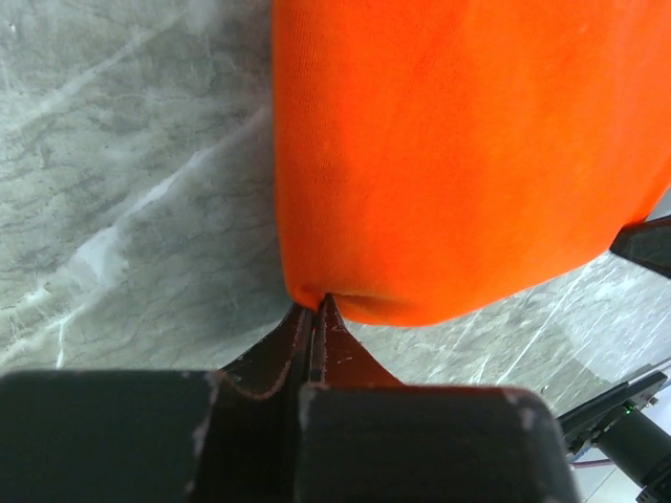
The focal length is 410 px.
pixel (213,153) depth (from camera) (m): 0.108
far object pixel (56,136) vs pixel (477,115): pixel (477,115)
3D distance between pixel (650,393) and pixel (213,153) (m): 0.604
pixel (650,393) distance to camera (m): 0.496
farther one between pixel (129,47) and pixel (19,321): pixel (19,321)
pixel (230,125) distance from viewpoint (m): 0.106
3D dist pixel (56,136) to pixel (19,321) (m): 0.052
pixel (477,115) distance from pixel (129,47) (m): 0.103
